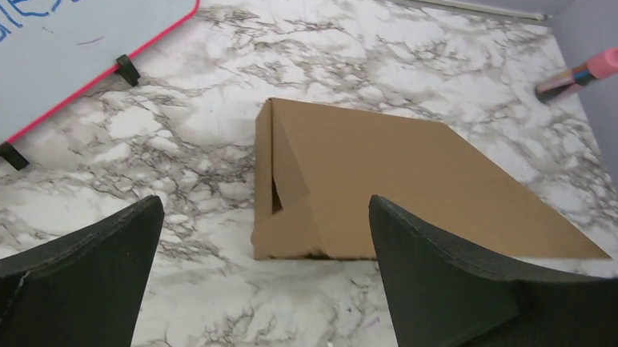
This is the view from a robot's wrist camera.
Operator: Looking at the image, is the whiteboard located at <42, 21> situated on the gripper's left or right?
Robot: left
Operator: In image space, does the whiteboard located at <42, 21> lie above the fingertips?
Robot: yes
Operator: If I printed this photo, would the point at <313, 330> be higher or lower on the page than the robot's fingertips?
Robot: lower
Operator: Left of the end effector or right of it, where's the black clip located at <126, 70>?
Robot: left
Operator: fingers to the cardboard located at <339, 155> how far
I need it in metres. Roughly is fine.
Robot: 0.19 metres
